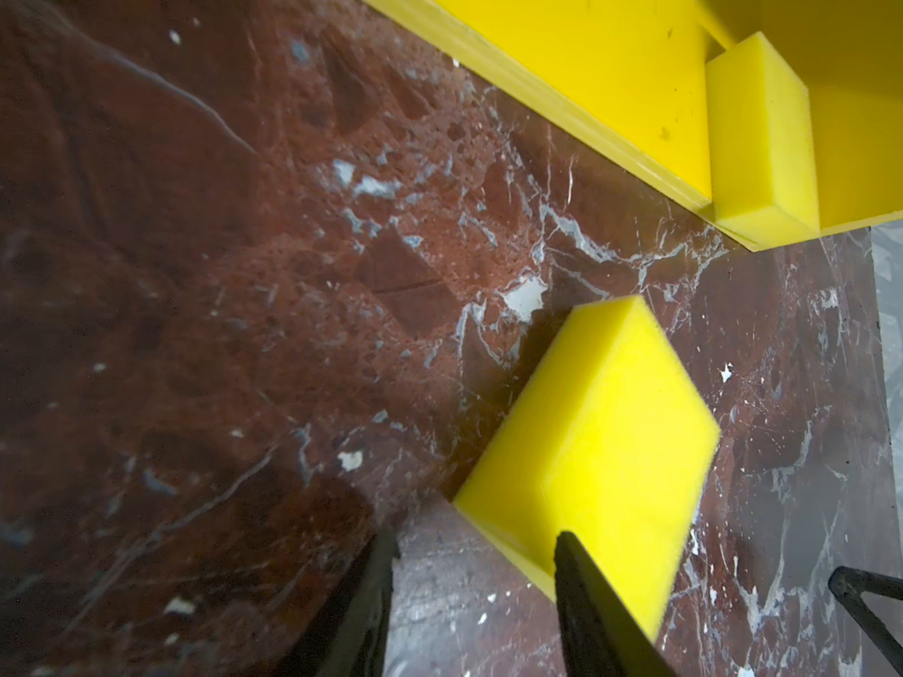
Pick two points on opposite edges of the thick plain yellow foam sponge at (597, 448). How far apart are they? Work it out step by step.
Real size ≈ 7.4 cm
Edges: (517, 399), (695, 509)
Size in pixels = √((695 − 517)² + (509 − 399)²) = 209 px
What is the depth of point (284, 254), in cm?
9.5
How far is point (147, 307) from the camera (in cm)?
8.0
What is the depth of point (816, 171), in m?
0.220
